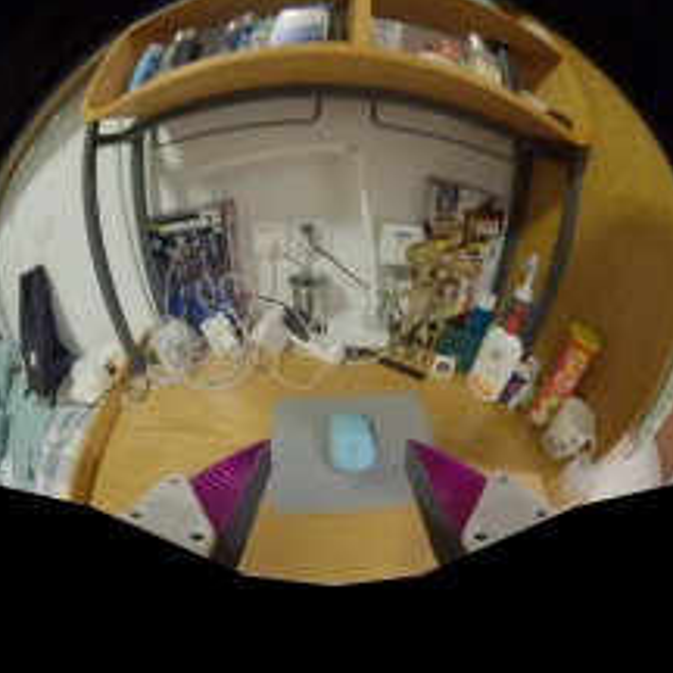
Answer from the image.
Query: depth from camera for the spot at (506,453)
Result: 374 millimetres
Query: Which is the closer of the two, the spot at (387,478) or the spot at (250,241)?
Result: the spot at (387,478)
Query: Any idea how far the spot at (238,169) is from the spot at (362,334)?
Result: 455 millimetres
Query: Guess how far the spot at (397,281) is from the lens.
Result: 638 millimetres
